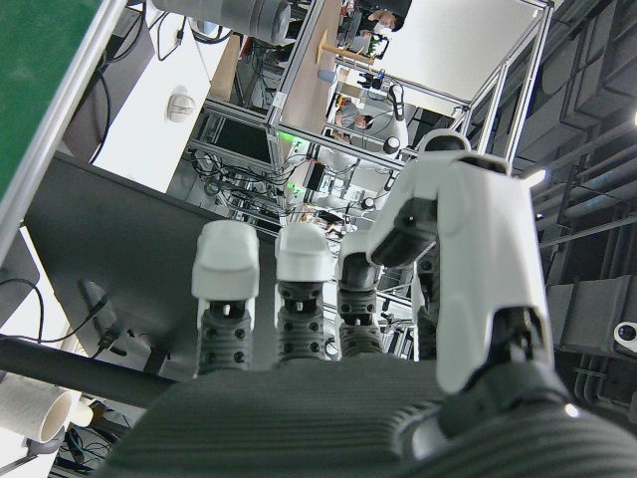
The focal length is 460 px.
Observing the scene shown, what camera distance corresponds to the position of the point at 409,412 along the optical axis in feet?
0.353

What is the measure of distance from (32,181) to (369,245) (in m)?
0.157

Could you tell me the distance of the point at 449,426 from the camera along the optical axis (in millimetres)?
100

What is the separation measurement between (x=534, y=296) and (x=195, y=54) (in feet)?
3.645

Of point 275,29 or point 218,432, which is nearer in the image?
point 218,432

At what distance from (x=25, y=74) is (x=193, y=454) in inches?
7.36

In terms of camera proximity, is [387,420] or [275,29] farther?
[275,29]

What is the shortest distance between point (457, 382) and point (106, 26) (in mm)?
229

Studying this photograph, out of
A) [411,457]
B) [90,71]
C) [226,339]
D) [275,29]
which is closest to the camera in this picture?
[411,457]

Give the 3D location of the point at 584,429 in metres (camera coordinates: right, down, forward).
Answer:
(0.048, 0.034, 0.083)

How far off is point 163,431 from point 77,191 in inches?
15.56

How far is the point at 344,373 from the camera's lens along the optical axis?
0.128m

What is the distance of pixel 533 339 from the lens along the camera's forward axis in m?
0.104

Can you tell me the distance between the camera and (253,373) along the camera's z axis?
0.128 metres

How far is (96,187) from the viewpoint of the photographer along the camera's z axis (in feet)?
1.392

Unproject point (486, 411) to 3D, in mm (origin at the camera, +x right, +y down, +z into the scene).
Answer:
(34, 35, 94)

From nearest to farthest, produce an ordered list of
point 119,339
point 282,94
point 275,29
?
point 119,339 → point 275,29 → point 282,94

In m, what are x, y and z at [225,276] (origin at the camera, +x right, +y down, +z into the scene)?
(-0.036, 0.013, 0.175)

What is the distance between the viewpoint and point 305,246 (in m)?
0.195

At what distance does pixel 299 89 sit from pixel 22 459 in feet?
6.769

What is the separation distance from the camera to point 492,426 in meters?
0.086

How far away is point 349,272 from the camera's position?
0.631ft

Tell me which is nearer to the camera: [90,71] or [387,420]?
[387,420]
